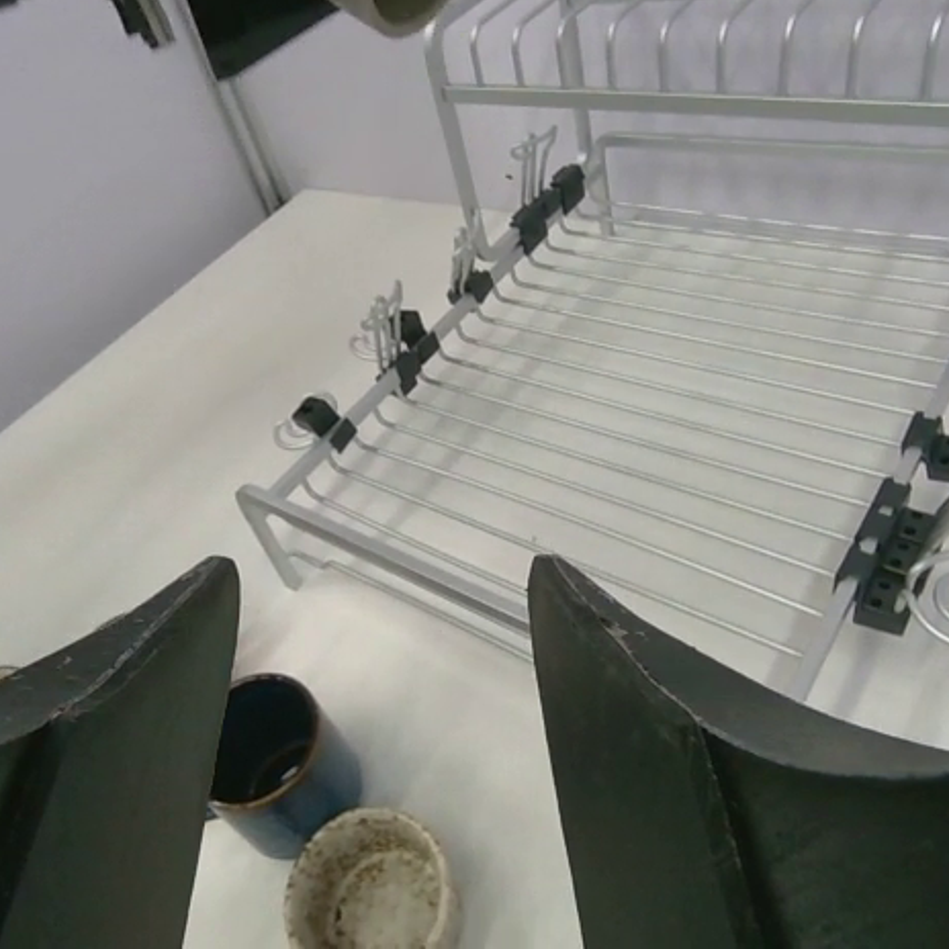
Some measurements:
**Question:** If the end effector travels 10 cm straight along where it's pointed, does it stop short of the dish rack at (686, 401)?
**Answer:** yes

**Question:** I need to know whether the black cup at (283, 749) is less than 70 cm from the hand's fingertips.
**Answer:** yes

**Question:** How far to the side of the end effector does the speckled beige cup at (369, 886) lie?
**Answer:** left 1.2 cm

**Question:** is the dish rack at (686, 401) on the gripper's right side
**Answer:** yes

**Question:** What's the camera's distance to the speckled beige cup at (369, 886)?
**Answer:** 36.4 cm

